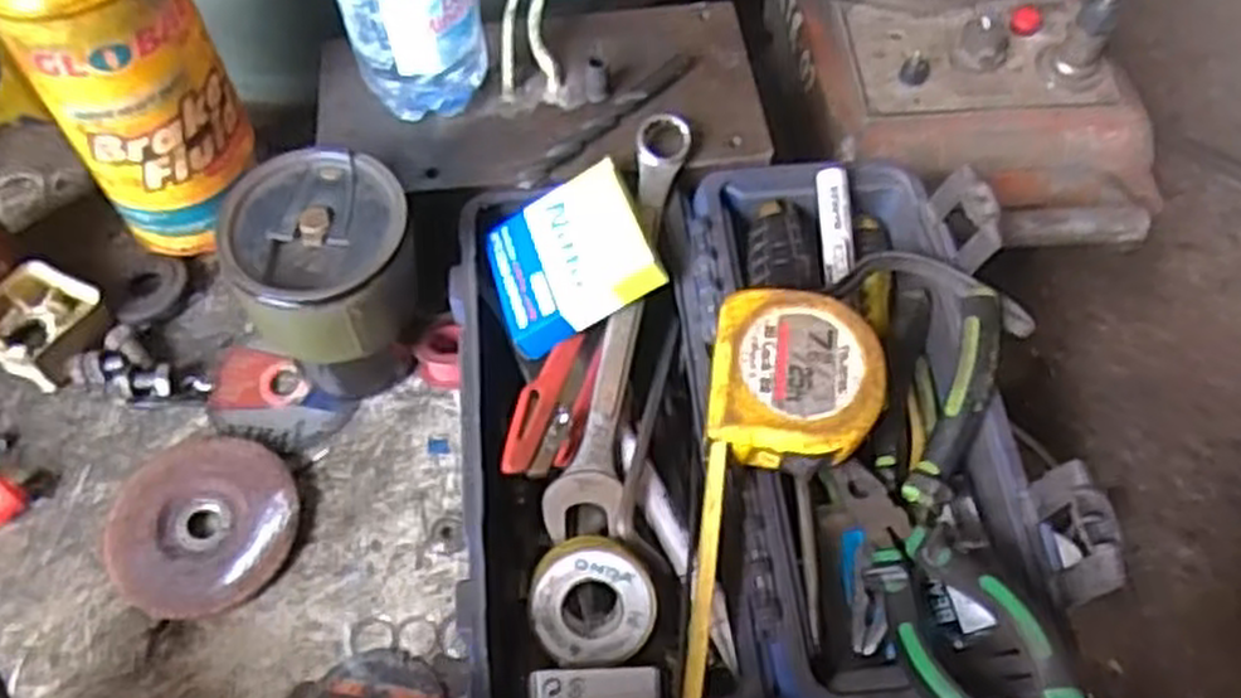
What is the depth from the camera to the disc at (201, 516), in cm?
48.7
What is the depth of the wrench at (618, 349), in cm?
47.5
